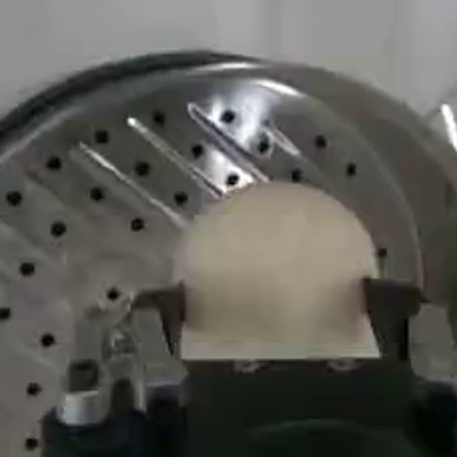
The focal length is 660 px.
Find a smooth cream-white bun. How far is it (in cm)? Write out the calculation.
Pixel: (275, 269)
Edges: (175, 271), (379, 271)
Size in the image = 379 - 175 = 204 px
True size ≈ 6.5 cm
Depth = focal length · true size / size in the image = 660 · 6.5 / 204 = 21.0 cm
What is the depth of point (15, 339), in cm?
30.3
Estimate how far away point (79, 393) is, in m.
0.121
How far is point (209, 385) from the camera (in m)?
0.128
